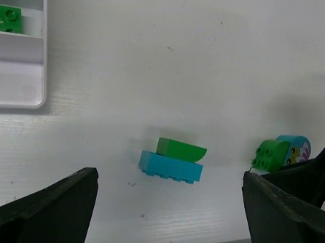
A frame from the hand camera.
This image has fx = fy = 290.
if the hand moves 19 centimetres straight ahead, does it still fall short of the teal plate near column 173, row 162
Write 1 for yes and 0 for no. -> 0
